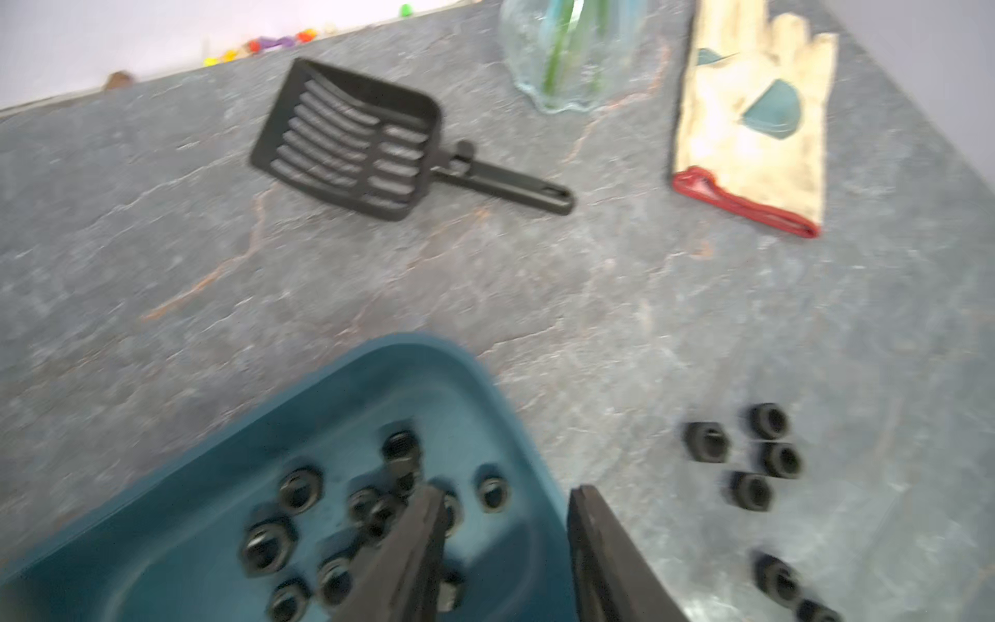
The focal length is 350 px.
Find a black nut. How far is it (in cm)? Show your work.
Location: (706, 439)
Edges: (685, 442), (729, 442)
Size in pixels = 729 - 685 = 44 px
Physical size: about 2.7 cm
Distance from the camera = focal length * physical size / size in pixels = 350 * 2.7 / 44 = 21.5 cm
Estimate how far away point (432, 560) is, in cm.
7.8
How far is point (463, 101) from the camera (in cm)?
30.8
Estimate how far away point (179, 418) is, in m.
0.215
